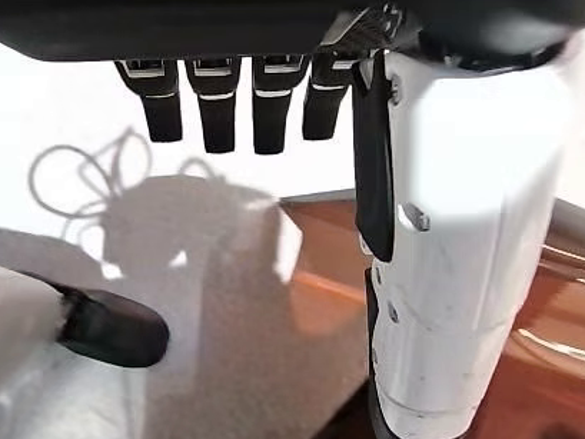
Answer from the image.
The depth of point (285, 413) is 50.7 centimeters.
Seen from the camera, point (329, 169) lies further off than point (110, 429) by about 12.9 centimeters.
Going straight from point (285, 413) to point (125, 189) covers 28.9 centimeters.
